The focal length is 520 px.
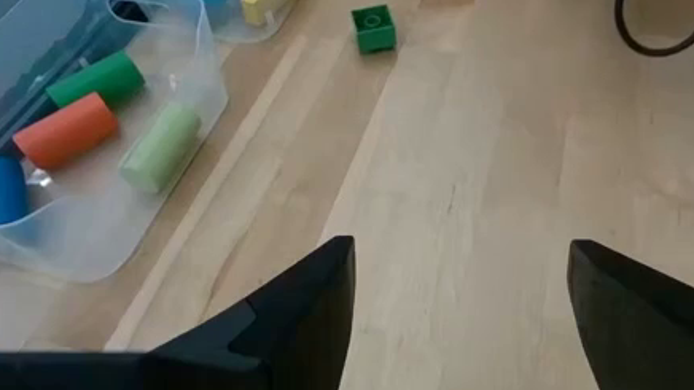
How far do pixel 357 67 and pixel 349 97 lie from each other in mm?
34

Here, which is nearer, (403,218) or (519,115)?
(403,218)

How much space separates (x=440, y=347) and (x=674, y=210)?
0.565ft

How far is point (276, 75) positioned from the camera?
42.6 centimetres

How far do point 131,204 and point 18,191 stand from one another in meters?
0.076

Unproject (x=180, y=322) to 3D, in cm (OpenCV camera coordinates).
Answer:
(-9.5, 7.4, 31.4)

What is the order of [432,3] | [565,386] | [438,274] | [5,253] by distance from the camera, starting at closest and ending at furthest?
[565,386], [438,274], [5,253], [432,3]

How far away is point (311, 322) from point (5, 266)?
35.2 cm

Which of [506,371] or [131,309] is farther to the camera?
[131,309]

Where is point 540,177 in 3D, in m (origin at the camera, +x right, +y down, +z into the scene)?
(0.130, -0.012, 0.333)

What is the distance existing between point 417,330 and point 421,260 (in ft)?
0.143

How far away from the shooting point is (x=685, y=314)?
0.218 feet

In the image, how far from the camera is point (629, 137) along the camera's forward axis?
0.340 meters

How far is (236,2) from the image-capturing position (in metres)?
0.453

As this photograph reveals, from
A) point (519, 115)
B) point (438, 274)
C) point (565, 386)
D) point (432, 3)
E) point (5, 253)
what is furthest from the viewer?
point (432, 3)

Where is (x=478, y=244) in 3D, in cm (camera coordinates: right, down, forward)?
(8.1, 3.0, 31.3)

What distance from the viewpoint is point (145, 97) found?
1.409ft

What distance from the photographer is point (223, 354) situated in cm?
6.3

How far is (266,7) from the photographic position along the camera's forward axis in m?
0.447

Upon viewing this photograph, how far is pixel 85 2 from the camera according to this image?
414 millimetres

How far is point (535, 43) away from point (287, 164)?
0.225 m

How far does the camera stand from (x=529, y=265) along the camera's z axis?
29.9 centimetres
